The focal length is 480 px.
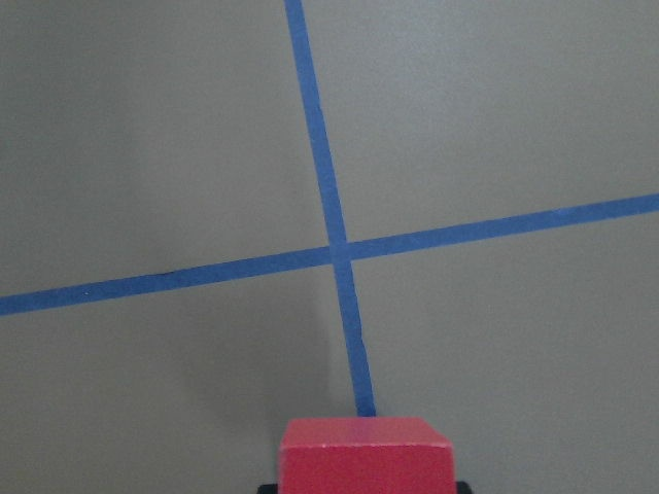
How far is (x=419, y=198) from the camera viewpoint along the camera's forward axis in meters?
0.261

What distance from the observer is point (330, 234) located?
10.15 inches

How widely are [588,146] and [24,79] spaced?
31.7 centimetres

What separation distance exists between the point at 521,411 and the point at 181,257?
0.642 feet

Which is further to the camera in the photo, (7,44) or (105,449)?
(7,44)

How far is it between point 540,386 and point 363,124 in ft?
0.554

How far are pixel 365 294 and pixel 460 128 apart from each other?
0.107m

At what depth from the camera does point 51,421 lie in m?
0.245

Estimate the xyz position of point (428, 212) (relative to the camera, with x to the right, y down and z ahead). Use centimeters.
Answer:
(5.4, -2.0, 26.0)

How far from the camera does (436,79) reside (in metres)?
0.269

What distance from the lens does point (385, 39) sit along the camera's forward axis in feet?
0.890

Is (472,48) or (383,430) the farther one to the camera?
(472,48)

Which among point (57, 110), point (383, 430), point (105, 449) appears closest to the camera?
point (383, 430)

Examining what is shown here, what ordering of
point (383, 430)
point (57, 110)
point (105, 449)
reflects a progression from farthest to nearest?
point (57, 110) → point (105, 449) → point (383, 430)

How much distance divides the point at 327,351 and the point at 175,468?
0.319ft

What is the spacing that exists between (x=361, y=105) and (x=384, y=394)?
157 millimetres

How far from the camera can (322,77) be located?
10.55 inches

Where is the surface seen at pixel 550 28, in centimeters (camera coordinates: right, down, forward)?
(12.7, -12.7, 27.3)

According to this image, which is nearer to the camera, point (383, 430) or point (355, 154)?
point (383, 430)

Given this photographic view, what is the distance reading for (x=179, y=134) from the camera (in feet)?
0.863

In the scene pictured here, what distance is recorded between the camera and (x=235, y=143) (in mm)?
263

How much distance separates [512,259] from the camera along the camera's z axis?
0.845 feet

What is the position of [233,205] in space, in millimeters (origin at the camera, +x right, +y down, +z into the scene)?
(-52, -24, 259)
